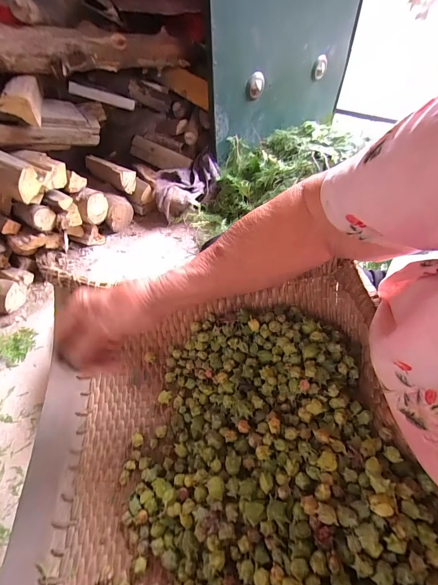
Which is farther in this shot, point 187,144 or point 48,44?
point 187,144

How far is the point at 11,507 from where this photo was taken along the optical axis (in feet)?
1.881

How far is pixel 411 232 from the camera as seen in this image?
226 mm

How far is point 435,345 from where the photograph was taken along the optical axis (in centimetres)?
21.5

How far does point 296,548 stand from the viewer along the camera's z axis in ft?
0.737

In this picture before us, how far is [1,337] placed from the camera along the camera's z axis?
0.825 meters

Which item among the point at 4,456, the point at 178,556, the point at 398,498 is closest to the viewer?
the point at 398,498

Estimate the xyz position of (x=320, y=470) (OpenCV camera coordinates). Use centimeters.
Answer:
(9.0, 15.8, 25.5)

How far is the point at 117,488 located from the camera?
1.061ft

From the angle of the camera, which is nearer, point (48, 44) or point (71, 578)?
point (71, 578)

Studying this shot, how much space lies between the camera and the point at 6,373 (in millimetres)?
761

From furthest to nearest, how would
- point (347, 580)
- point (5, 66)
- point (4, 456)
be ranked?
point (5, 66) > point (4, 456) > point (347, 580)

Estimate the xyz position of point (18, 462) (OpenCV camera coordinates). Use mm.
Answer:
(-433, 367, 629)

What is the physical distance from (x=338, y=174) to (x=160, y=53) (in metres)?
1.170

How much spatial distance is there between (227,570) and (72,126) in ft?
3.788

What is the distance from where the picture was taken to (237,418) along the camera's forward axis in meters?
0.316

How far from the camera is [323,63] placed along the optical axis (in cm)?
125.2

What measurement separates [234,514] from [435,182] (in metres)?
0.312

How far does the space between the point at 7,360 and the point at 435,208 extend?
0.947 meters

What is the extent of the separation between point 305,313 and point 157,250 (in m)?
0.773

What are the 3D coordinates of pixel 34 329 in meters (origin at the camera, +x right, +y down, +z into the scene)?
(-0.529, 0.109, 0.845)

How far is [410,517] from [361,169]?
0.276 m

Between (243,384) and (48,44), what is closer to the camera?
(243,384)
